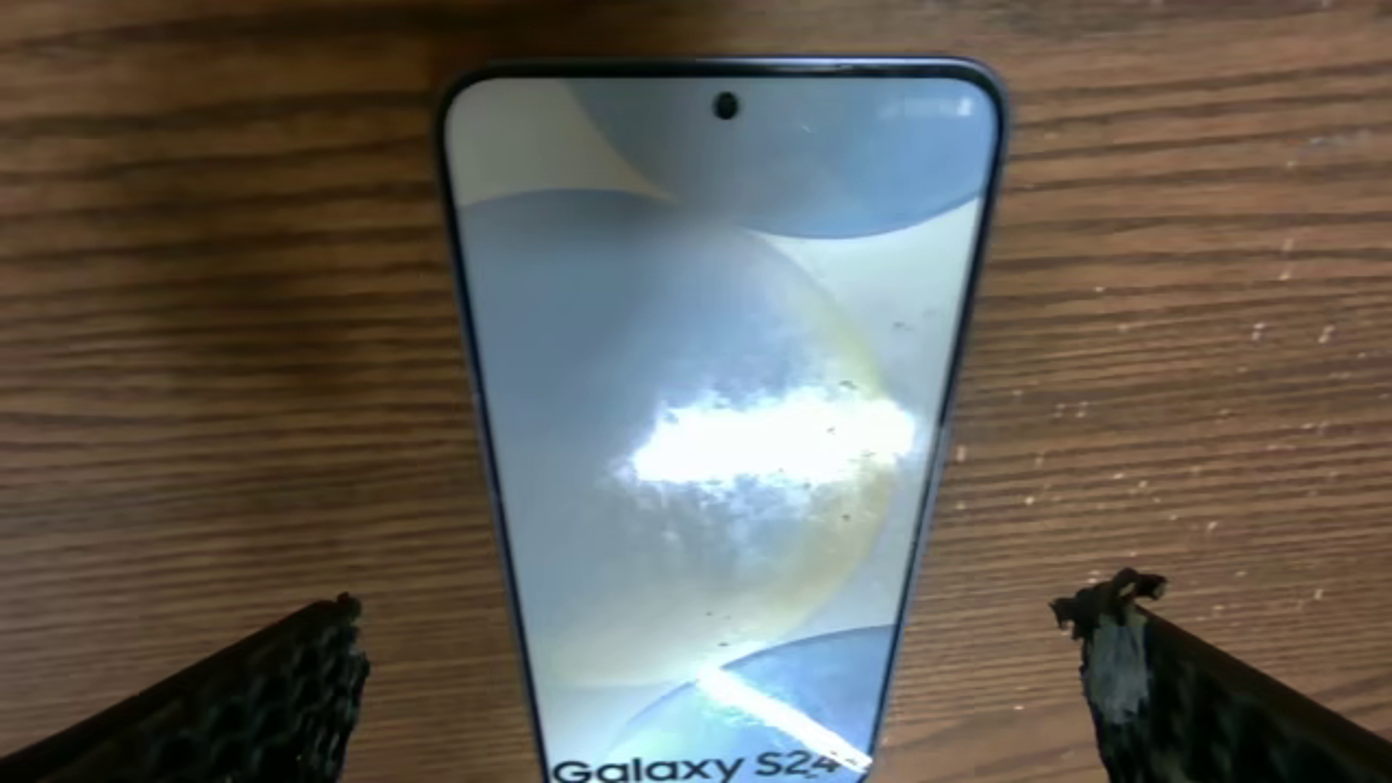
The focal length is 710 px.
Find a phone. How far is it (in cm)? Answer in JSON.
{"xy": [723, 209], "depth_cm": 9.8}
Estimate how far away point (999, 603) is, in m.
0.150
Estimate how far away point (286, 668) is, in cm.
7.7
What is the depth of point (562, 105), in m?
0.089
